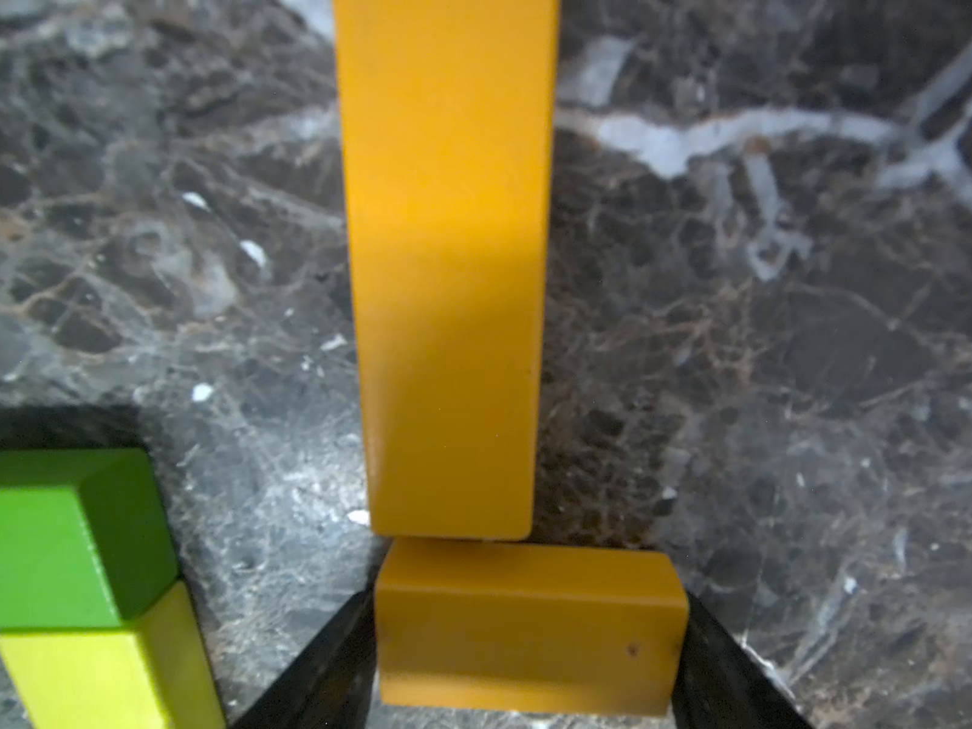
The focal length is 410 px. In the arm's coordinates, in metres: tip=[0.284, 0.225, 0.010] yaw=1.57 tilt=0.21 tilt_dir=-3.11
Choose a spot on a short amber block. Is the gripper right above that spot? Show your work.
Short amber block: at (528, 655)
Spot straight below the gripper: (520, 603)
Offset right in the image ≈ 0.002 m
Offset up in the image ≈ 0.003 m
Image right, in the arm's axes = (cos(yaw), sin(yaw)) = (cos(1.57), sin(1.57)) = (0.001, 1.000)
Image up, in the arm's axes = (-sin(yaw), cos(yaw)) = (-1.000, 0.001)
Move = offset right * image right + offset up * image up = 0.002 * (0.001, 1.000) + 0.003 * (-1.000, 0.001) = (-0.003, 0.002) m
Target = tip + move = (0.284, 0.225) + (-0.003, 0.002) = (0.281, 0.227) m
Length of the move = sqrt((-0.003)^2 + 0.002^2) = 0.004 m
Lined up (within 0.02 m)? 0.004 < 0.02, so yes
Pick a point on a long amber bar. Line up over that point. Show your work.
Long amber bar: at (444, 284)
Spot straight below the gripper: (520, 603)
Offset right in the image ≈ -0.012 m
Offset up in the image ≈ 0.069 m
Image right, in the arm's axes = (cos(yaw), sin(yaw)) = (cos(1.57), sin(1.57)) = (0.001, 1.000)
Image up, in the arm's axes = (-sin(yaw), cos(yaw)) = (-1.000, 0.001)
Move = offset right * image right + offset up * image up = -0.012 * (0.001, 1.000) + 0.069 * (-1.000, 0.001) = (-0.069, -0.012) m
Target = tip + move = (0.284, 0.225) + (-0.069, -0.012) = (0.215, 0.213) m
Length of the move = sqrt((-0.069)^2 + (-0.012)^2) = 0.070 m
Lined up already (within 0.02 m)? 0.070 >= 0.02, so no
